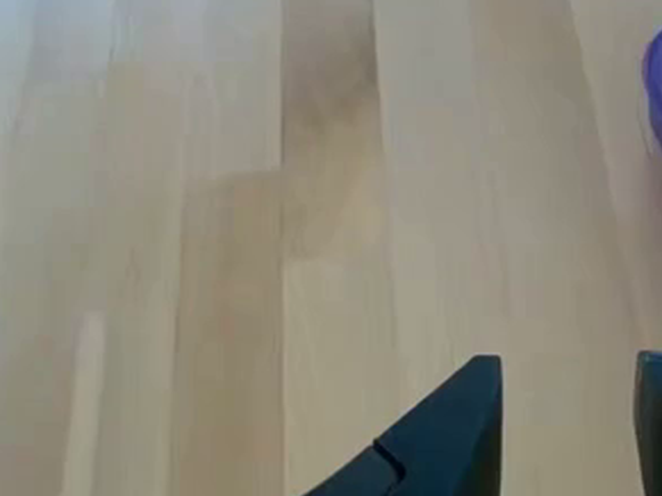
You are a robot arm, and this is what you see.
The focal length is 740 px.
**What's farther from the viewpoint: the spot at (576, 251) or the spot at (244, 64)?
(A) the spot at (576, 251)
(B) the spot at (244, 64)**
B

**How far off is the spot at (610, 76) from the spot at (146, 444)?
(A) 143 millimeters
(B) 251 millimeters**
B

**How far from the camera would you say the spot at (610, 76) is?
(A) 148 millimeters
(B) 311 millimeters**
B

